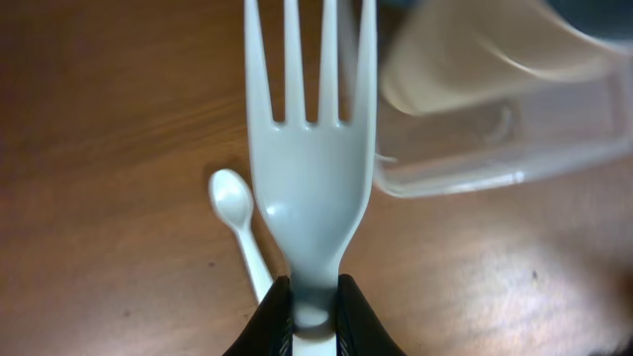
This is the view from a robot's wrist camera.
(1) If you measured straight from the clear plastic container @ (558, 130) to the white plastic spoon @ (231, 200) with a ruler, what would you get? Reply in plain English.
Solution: Somewhere around 32.4 centimetres.
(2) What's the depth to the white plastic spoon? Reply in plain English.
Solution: Somewhere near 29.3 centimetres.
